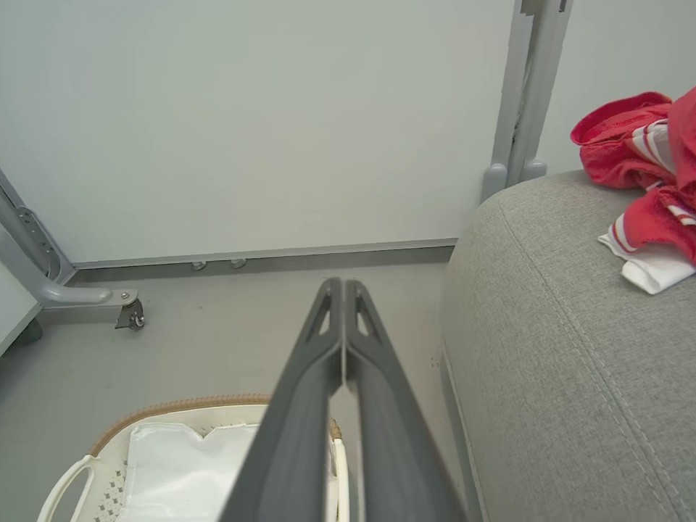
> Answer this for the image: the seat near [576, 349] closer to the camera than the point at [46, 185]? Reply YES or NO.
YES
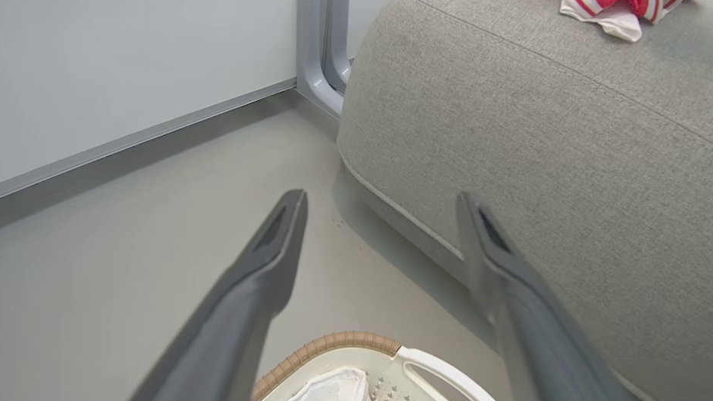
> Answer this for the image: the seat near [607, 148] closer to the camera than the grey post near [321, 12]? Reply YES or NO.
YES
